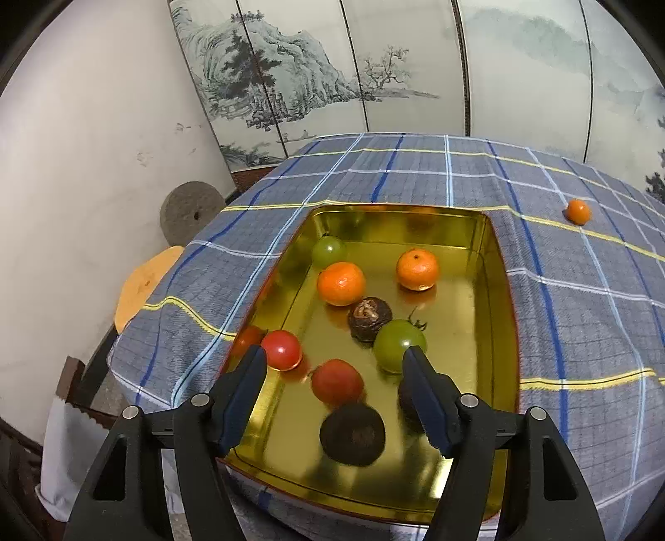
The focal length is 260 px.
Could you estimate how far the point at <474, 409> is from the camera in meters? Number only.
0.06
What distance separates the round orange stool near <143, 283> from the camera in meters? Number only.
0.63
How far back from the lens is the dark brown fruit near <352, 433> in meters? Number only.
0.13
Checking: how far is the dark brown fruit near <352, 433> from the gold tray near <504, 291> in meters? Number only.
0.14
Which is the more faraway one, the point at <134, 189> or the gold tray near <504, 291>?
point at <134, 189>
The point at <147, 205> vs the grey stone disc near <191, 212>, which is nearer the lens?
point at <147, 205>
